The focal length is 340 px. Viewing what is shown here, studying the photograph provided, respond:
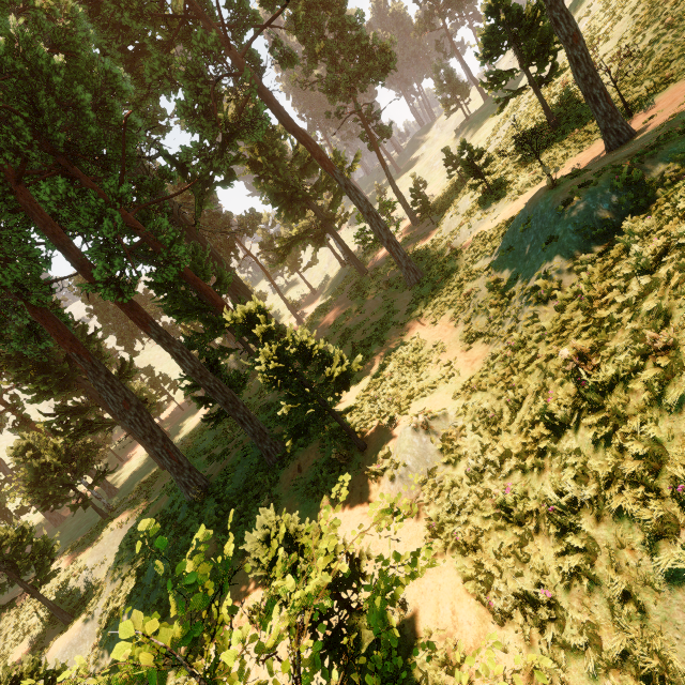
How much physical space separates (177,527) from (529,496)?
15.0m

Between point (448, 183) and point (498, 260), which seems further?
point (448, 183)

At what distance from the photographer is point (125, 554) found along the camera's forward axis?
17938mm

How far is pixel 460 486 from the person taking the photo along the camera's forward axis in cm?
785

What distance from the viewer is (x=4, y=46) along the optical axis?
29.1 feet

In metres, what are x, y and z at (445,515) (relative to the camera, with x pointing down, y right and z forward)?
(3.87, 2.31, 7.66)

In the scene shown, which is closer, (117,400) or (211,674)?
(211,674)

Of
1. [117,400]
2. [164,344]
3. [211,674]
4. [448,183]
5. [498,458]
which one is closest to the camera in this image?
[211,674]

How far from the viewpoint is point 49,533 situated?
3781 centimetres

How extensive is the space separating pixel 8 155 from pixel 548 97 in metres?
29.3

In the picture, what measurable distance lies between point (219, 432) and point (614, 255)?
2443 centimetres

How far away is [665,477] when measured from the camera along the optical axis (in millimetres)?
3760

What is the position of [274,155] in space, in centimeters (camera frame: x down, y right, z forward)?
(-1470, -535, 2695)

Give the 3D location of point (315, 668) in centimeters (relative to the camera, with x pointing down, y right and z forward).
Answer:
(352, -29, 370)

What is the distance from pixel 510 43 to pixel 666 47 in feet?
25.5

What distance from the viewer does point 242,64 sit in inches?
771

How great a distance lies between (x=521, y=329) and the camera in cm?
980

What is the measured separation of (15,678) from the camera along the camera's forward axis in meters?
7.57

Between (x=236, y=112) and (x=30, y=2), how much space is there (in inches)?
832

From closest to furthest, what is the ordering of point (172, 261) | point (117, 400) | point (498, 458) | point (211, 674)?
point (211, 674)
point (498, 458)
point (172, 261)
point (117, 400)

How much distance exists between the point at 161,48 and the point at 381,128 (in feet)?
66.7

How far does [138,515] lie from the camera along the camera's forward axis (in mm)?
20922

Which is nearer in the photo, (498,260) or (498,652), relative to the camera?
(498,652)
